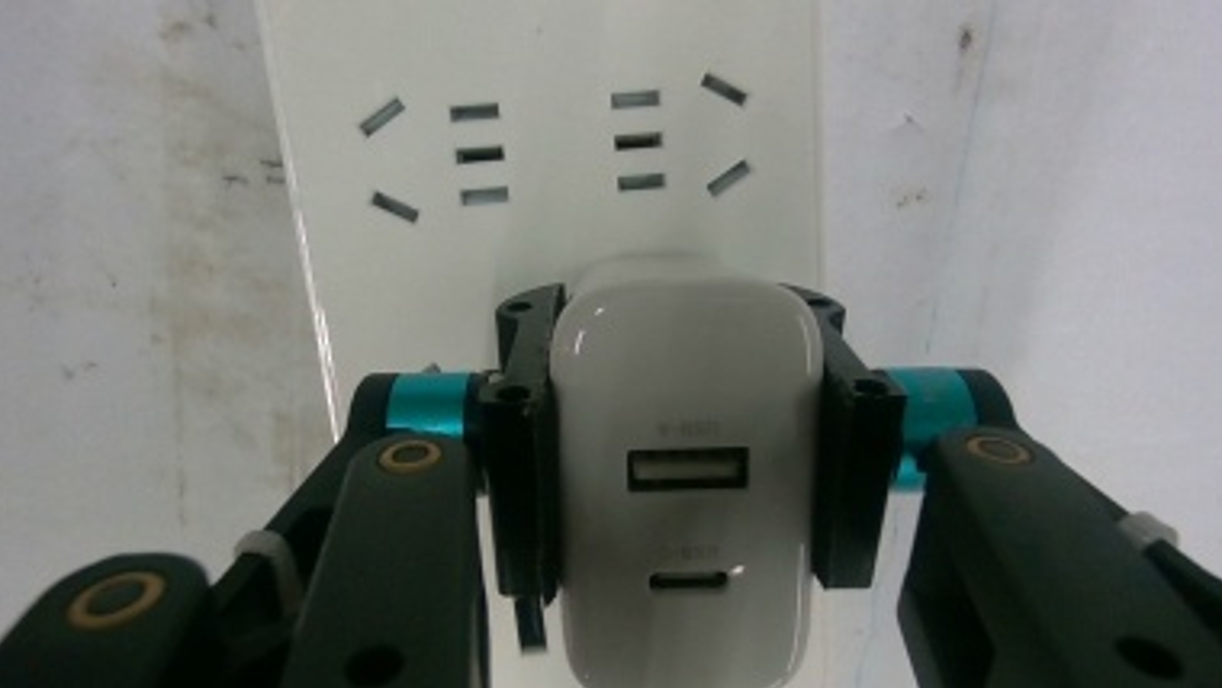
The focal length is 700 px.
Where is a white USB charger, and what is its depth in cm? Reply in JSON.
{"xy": [683, 483], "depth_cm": 8.3}
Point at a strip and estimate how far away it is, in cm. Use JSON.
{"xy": [538, 159], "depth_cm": 11.1}
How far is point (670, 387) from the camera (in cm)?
8.2
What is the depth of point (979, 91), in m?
0.142
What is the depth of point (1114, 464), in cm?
16.3
